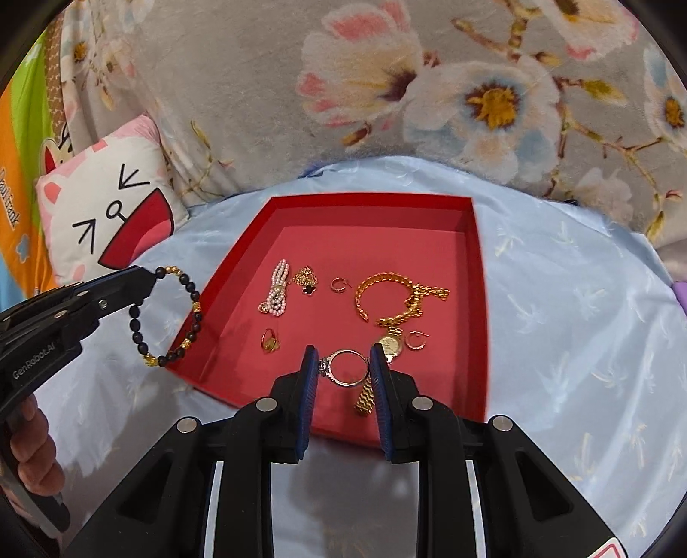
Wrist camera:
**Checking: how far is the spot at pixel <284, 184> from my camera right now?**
Maybe 426mm.

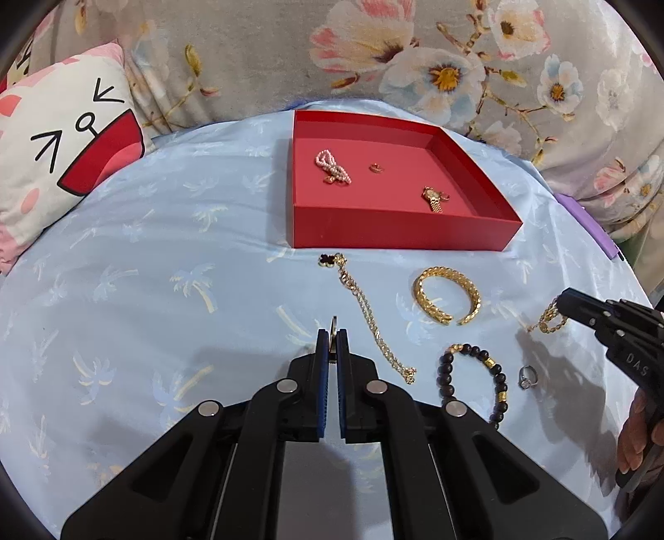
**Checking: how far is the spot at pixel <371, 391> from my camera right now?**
Maybe 70mm.

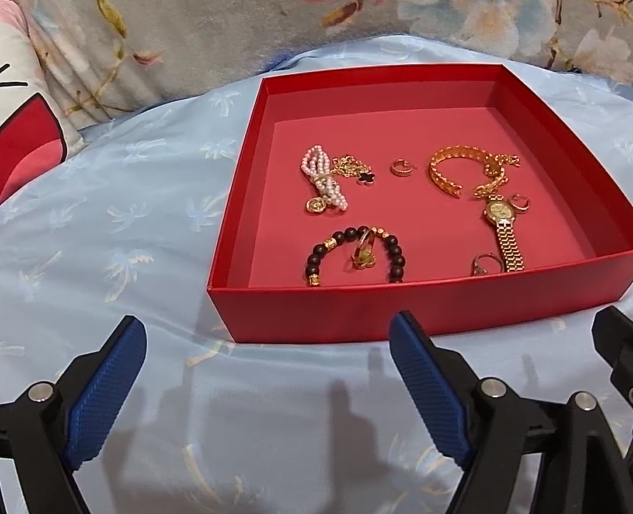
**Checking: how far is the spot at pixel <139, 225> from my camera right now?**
Maybe 265mm.

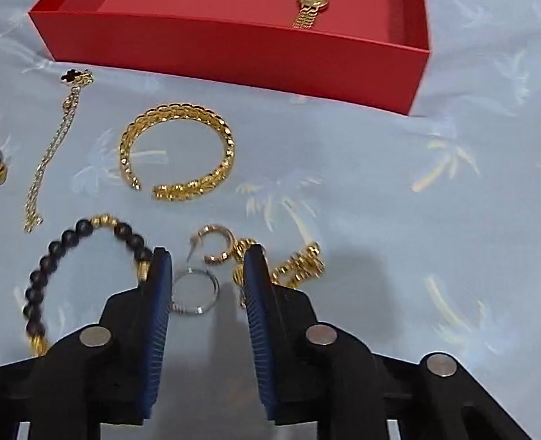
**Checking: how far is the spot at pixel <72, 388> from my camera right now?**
Maybe 62mm.

